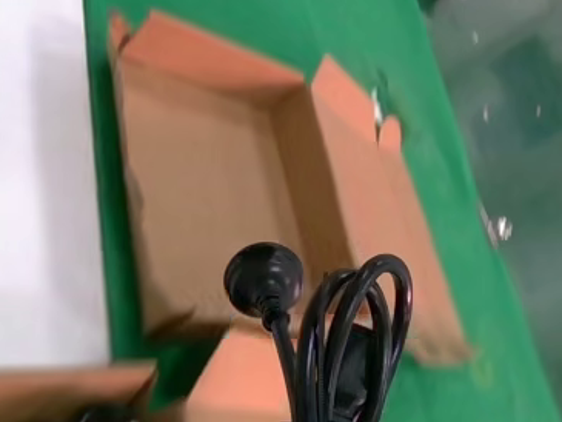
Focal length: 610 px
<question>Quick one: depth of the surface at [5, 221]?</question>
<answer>36.6 centimeters.</answer>
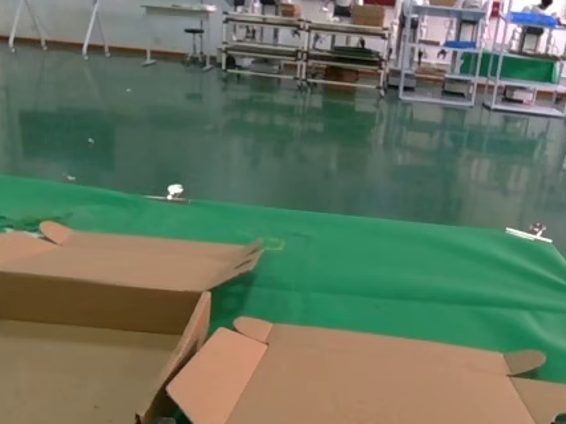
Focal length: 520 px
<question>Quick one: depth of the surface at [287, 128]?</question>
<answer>483.7 centimeters.</answer>
